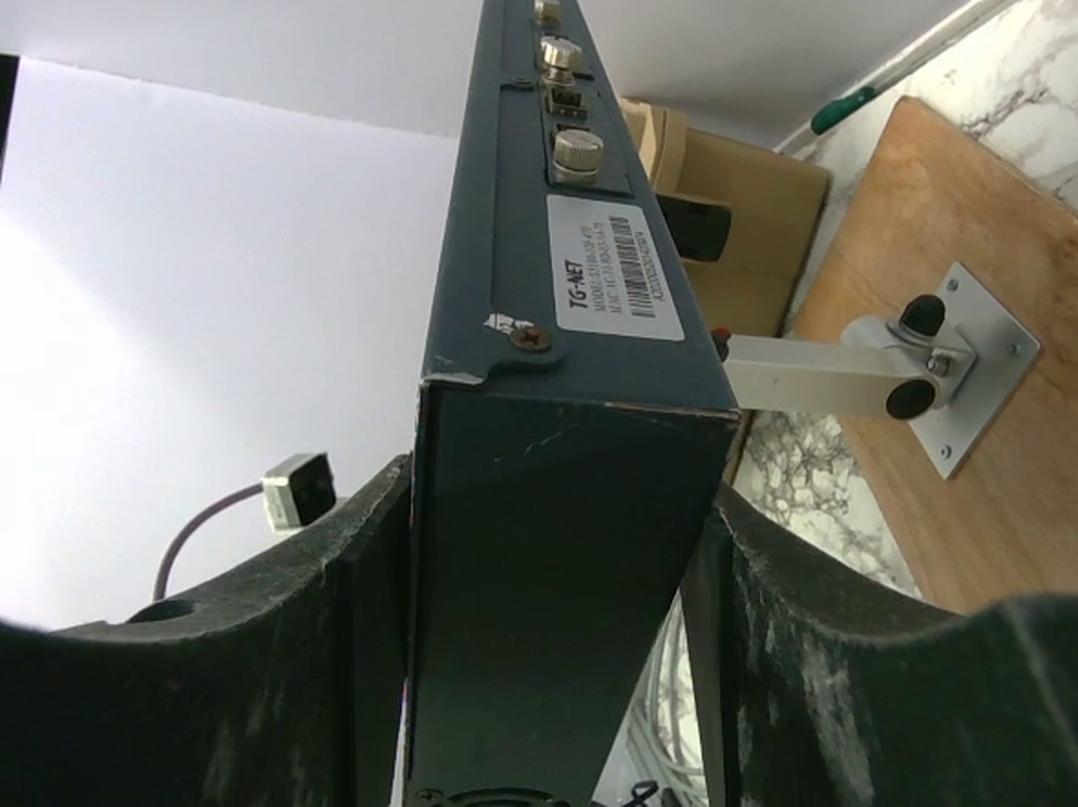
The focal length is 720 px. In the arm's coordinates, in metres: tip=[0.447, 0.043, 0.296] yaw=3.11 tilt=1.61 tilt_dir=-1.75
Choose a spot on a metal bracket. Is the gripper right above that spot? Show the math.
Metal bracket: at (947, 431)
Spot straight below the gripper: right of the image
Gap right in the image ≈ -0.134 m
Gap up in the image ≈ 0.206 m
Image right, in the arm's axes = (cos(yaw), sin(yaw)) = (cos(3.11), sin(3.11)) = (-1.000, 0.032)
Image up, in the arm's axes = (-sin(yaw), cos(yaw)) = (-0.032, -1.000)
Move = gap right · image right + gap up · image up = -0.134 · (-1.000, 0.032) + 0.206 · (-0.032, -1.000) = (0.127, -0.210) m
New position = tip + move = (0.447, 0.043) + (0.127, -0.210) = (0.574, -0.167) m
Distance to move = √(0.127² + (-0.210)²) = 0.245 m
Lined up (within 0.02 m)? 0.245 ≥ 0.02, so no
